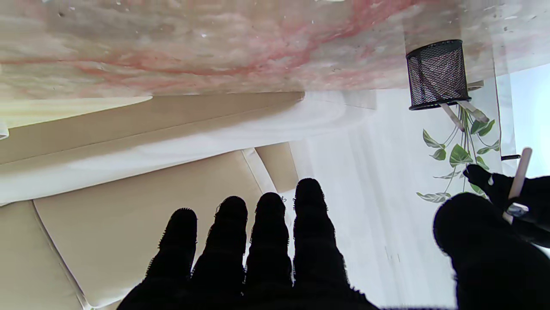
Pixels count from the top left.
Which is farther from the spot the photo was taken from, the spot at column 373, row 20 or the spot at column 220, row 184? spot at column 220, row 184
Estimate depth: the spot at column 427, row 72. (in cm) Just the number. 39.4
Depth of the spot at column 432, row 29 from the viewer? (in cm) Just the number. 31.8
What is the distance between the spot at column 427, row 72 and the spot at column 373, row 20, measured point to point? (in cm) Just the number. 18.7
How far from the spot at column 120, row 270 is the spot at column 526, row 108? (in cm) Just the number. 143.4
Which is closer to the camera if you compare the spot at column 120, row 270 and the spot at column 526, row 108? spot at column 120, row 270
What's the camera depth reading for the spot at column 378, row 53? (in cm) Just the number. 39.6
